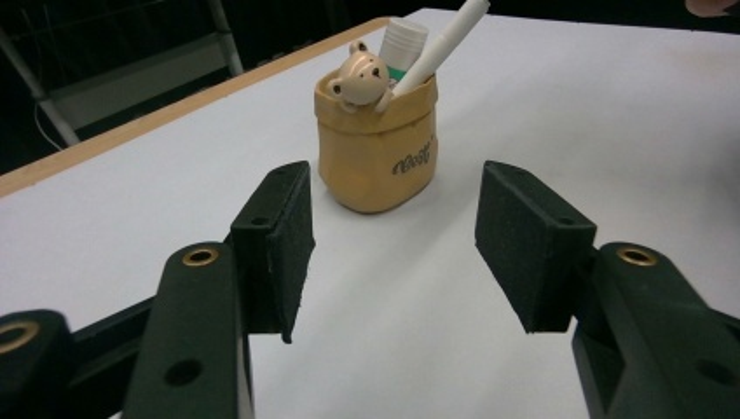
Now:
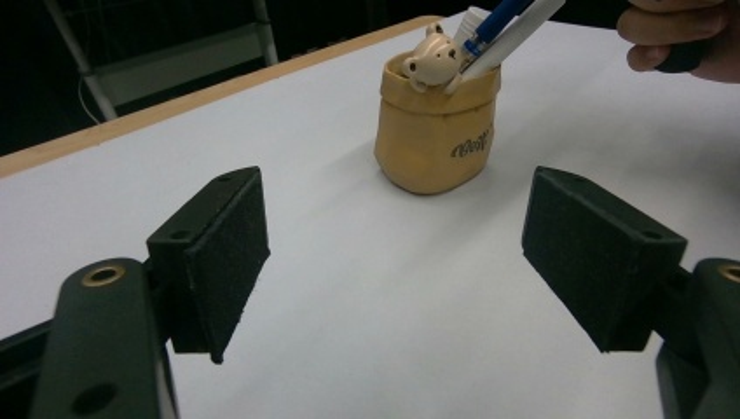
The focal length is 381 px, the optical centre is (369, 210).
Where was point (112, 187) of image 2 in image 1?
[48, 232]
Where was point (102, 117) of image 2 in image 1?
[63, 143]
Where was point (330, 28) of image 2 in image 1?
[295, 32]
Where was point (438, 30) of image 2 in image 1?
[362, 48]
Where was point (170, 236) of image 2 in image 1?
on the gripper
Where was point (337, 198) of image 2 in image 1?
hidden
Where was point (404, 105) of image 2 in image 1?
[337, 126]
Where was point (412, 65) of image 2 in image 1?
[336, 87]
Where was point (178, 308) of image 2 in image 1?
on the gripper
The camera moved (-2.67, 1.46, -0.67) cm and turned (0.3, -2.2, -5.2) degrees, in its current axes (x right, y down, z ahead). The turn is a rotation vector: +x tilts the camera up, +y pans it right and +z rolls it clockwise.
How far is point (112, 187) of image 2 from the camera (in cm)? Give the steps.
Match in image 1: (48, 232)
Lens distortion: small
Corrected for the turn = (48, 232) rotated by (-0.3, 2.2, 5.2) degrees = (71, 206)
Disparity in x = 71 − 112 = -41 px
Pixels from centre = 71 − 369 = -298 px
Depth = (focal length × move right − pixels from centre × move ahead) ÷ disparity = (381 × (-2.67) − (-298) × (-0.67)) ÷ (-41) = (-1017.27 − 199.66) ÷ (-41) = -1216.93 ÷ (-41) = 29.7 cm
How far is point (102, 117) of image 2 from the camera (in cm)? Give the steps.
Match in image 1: (63, 143)
Lens distortion: small
Corrected for the turn = (63, 143) rotated by (-0.3, 2.2, 5.2) degrees = (94, 121)
Disparity in x = 94 − 102 = -8 px, too small to triangulate
Depth ≈ 152.7 cm
